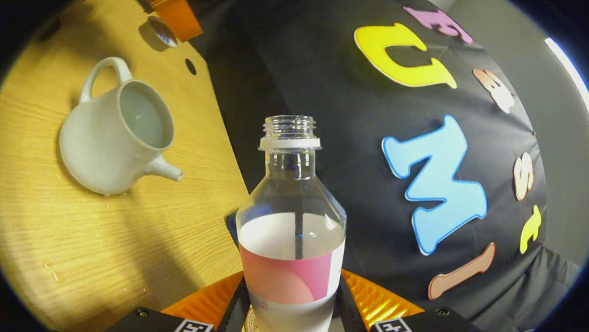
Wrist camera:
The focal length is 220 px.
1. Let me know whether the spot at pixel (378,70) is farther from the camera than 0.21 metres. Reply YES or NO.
YES
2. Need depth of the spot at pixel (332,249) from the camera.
around 8.7 centimetres
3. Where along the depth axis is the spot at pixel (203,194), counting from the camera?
around 29.7 centimetres
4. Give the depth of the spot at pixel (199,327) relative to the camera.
around 5.1 centimetres
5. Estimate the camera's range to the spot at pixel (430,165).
around 47.6 centimetres
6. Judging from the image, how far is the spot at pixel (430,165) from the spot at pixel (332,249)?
around 52.9 centimetres
